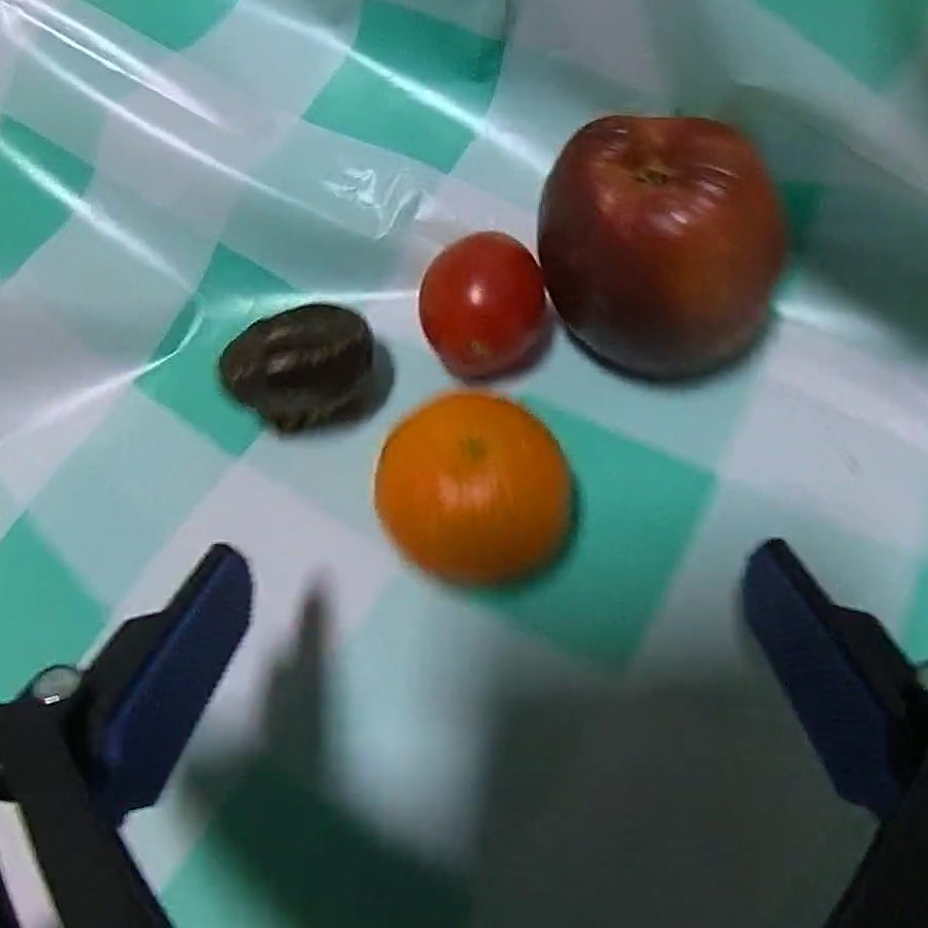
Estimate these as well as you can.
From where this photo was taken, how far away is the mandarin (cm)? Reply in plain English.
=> I'd say 12.1 centimeters.
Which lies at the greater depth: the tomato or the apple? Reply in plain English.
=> The tomato, by depth.
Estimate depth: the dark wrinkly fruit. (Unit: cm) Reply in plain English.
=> Looks like 15.0 centimeters.
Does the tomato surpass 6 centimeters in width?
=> no
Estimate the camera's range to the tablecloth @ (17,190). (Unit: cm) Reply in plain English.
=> 16.8 centimeters from the camera.
